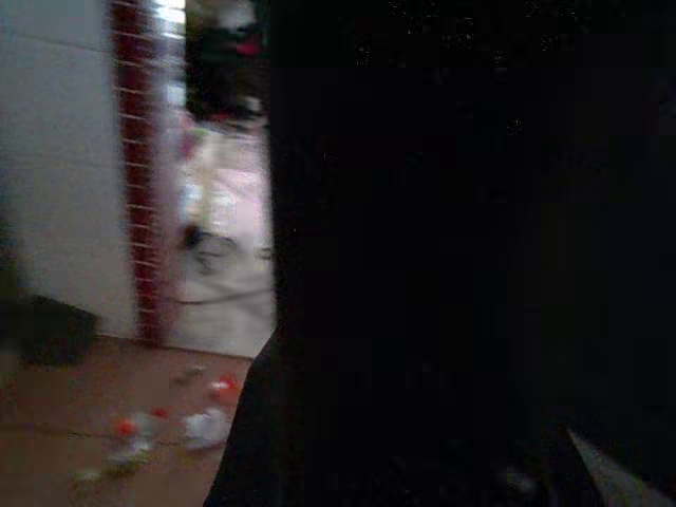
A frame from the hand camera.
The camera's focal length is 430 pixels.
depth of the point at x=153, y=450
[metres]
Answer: The depth is 0.908 m.
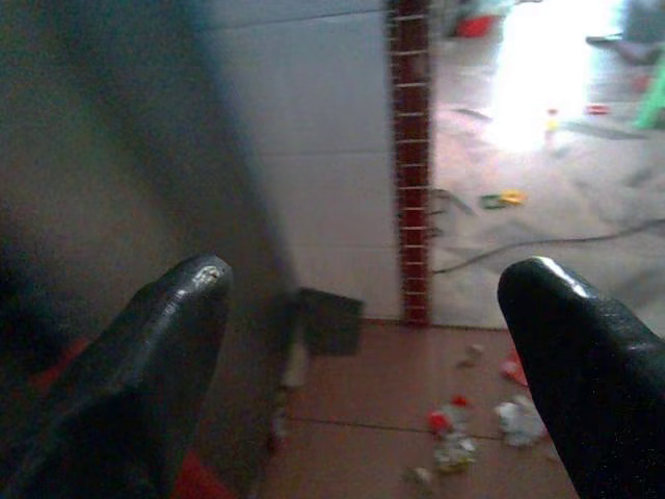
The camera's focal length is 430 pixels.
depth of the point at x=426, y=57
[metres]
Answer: The depth is 0.649 m.
